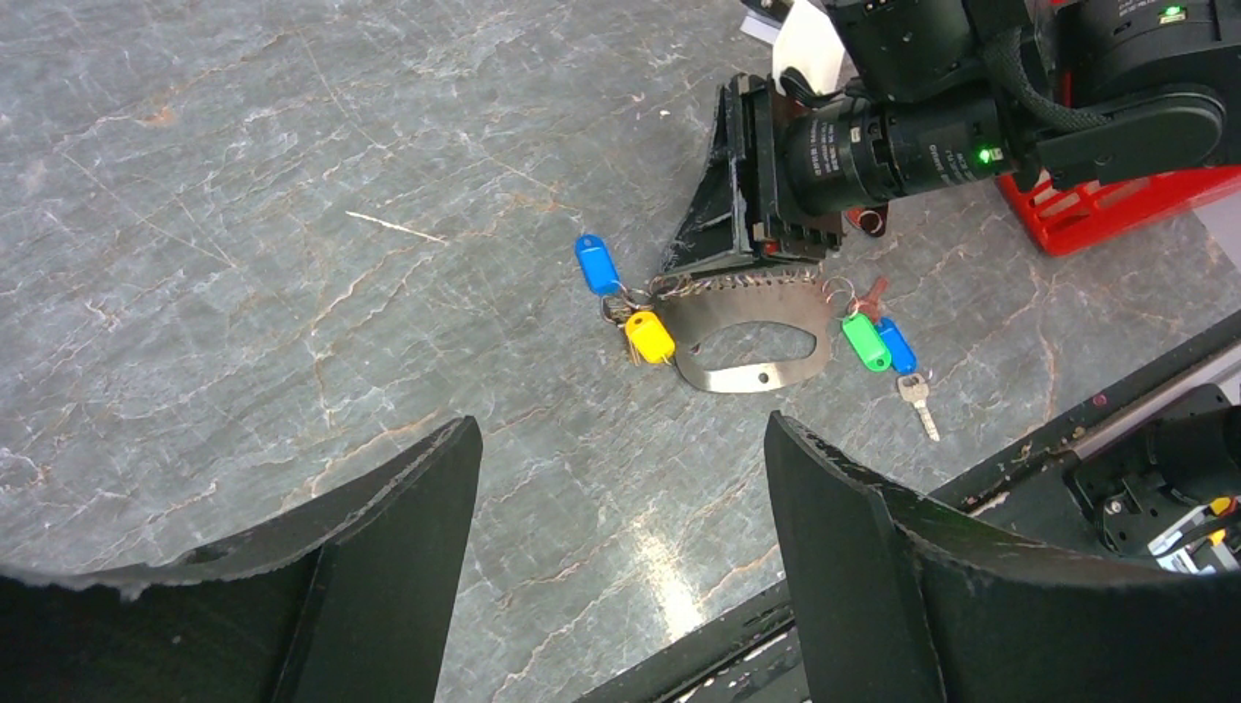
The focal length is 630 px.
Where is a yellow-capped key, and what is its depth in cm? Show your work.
Position in the image: (649, 336)
Edge pixels: (633, 314), (664, 360)
Size in the image = √((664 - 633)² + (360 - 314)²) = 55 px
Actual size ≈ 3.7 cm
Depth = focal length · actual size / size in the image = 630 · 3.7 / 55 = 42.4 cm
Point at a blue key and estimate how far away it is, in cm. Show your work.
Position in the image: (596, 264)
Edge pixels: (583, 234), (609, 295)
Size in the image = √((609 - 583)² + (295 - 234)²) = 66 px
Actual size ≈ 4.8 cm
Depth = focal length · actual size / size in the image = 630 · 4.8 / 66 = 45.8 cm
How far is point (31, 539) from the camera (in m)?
0.316
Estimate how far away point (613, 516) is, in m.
0.389
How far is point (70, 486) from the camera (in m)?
0.328
